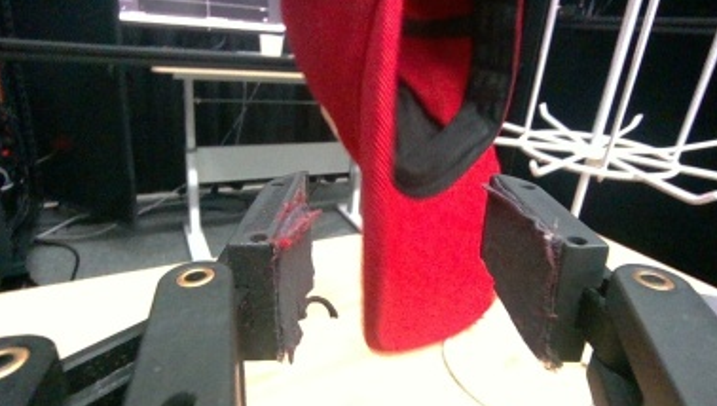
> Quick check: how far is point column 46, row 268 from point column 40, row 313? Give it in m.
1.344
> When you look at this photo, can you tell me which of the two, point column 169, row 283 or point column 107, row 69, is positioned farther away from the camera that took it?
point column 107, row 69
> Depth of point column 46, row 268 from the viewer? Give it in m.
1.441
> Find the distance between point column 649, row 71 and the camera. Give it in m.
1.180
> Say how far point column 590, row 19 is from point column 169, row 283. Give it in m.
1.546
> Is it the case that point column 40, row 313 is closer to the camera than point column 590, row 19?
Yes.
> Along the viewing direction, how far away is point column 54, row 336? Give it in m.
0.349
